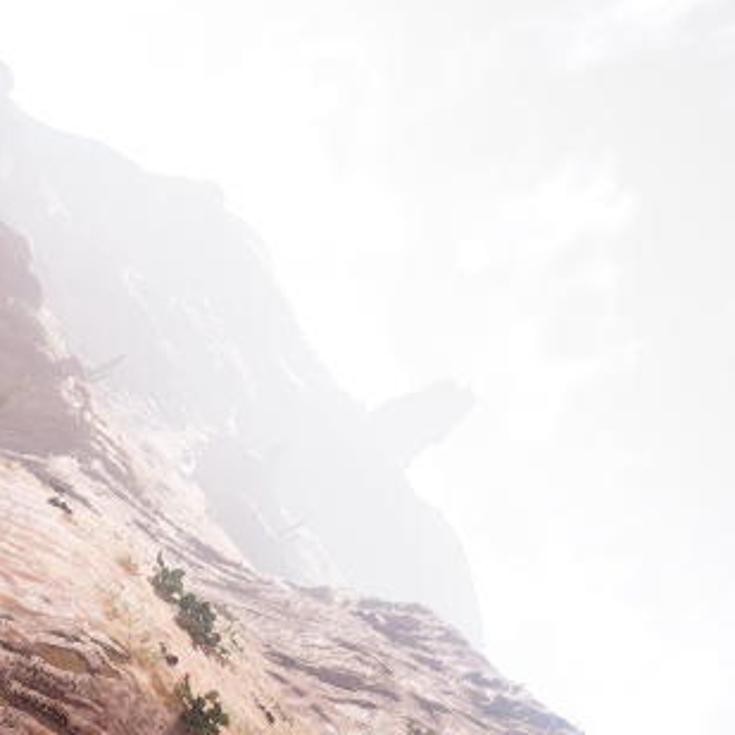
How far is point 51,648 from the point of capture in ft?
22.2

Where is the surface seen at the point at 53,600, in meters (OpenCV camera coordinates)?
(-3.35, 2.49, 7.56)

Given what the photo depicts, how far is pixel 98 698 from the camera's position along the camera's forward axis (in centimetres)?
668

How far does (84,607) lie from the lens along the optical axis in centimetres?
792

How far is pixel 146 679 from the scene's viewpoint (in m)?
7.57

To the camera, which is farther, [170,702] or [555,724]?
[555,724]

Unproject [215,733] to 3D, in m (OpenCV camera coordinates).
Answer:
(-1.71, 4.11, 7.92)

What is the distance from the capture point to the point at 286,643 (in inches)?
1162

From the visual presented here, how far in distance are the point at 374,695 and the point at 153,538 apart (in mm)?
24416

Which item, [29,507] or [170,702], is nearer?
[170,702]

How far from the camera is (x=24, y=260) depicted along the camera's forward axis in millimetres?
65110

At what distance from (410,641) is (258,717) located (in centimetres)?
4135

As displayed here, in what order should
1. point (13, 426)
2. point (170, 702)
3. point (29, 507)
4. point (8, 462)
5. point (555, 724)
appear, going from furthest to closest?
point (13, 426), point (555, 724), point (8, 462), point (29, 507), point (170, 702)

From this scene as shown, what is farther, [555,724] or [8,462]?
[555,724]

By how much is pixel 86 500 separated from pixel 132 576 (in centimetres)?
3268

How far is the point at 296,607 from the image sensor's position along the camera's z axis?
155 feet

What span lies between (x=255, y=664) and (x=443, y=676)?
26.5m

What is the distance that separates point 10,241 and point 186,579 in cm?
3930

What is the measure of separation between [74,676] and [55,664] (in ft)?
0.69

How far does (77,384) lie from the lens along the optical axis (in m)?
59.2

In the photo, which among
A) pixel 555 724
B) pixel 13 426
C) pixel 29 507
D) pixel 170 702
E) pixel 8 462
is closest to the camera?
pixel 170 702

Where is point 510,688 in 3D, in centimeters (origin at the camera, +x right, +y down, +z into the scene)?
(899, 2073, 4736)

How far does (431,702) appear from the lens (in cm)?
3072
